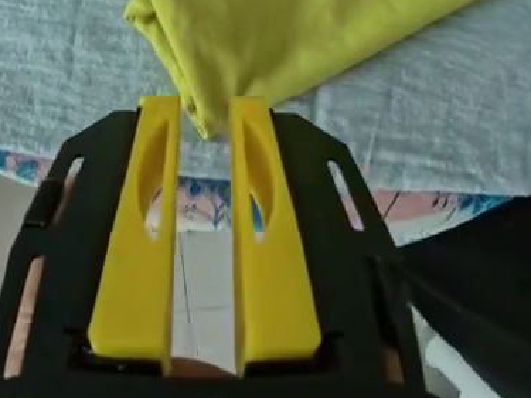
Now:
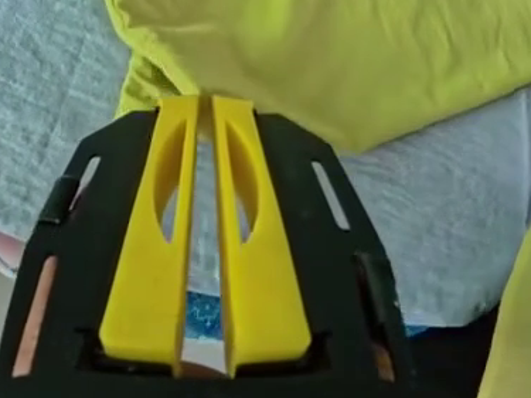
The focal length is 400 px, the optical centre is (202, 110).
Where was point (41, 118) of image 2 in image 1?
[59, 33]
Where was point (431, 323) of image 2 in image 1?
[514, 193]
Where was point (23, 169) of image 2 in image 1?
[55, 89]
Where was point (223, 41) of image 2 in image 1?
out of view
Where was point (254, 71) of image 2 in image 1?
out of view
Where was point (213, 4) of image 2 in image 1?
out of view
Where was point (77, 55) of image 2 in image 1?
out of view
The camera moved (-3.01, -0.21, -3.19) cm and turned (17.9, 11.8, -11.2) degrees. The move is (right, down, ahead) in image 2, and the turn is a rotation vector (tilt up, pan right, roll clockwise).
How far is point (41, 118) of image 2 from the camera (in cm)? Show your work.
Same point in image 1: (59, 33)
Lens distortion: too large to triangulate
Estimated depth ≈ 28.5 cm
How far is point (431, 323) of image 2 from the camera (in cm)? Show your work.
Same point in image 1: (514, 193)
Lens distortion: too large to triangulate
Estimated depth ≈ 28.4 cm
